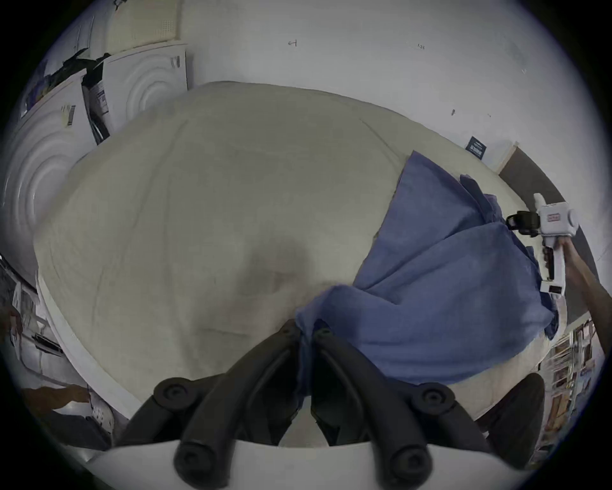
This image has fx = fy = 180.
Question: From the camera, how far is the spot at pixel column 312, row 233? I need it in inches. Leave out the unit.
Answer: 6.6

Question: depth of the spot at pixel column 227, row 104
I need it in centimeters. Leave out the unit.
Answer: 36.9

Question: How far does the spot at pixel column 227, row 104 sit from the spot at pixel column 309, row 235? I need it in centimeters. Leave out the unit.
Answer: 48.5

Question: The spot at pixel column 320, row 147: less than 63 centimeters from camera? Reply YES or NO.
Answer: YES

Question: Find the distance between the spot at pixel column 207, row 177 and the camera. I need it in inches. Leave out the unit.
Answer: 7.6

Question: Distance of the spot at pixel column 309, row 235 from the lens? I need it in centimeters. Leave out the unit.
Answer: 16.5

